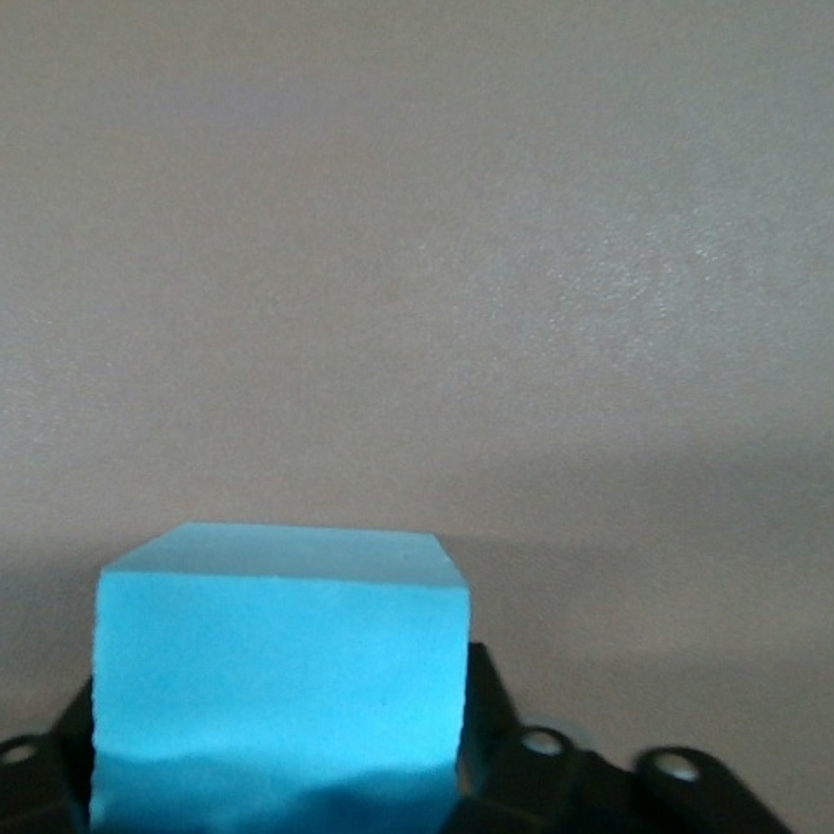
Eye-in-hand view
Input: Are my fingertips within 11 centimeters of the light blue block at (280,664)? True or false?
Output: True.
